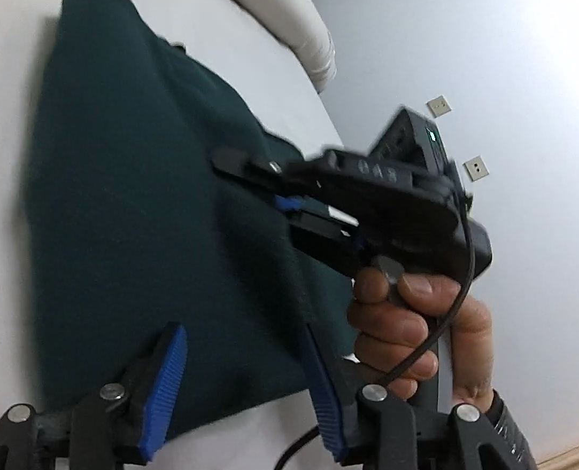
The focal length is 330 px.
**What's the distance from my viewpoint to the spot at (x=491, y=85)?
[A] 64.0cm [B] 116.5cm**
[B] 116.5cm

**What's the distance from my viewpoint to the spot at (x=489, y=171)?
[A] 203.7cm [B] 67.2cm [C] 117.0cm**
[C] 117.0cm

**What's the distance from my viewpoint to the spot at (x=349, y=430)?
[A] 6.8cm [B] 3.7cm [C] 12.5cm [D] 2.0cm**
[A] 6.8cm

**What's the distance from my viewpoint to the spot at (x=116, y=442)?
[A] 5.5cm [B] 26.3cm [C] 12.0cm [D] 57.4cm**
[A] 5.5cm

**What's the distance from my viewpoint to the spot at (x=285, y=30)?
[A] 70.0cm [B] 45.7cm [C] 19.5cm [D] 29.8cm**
[A] 70.0cm

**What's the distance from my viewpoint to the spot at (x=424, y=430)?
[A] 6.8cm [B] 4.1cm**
[A] 6.8cm

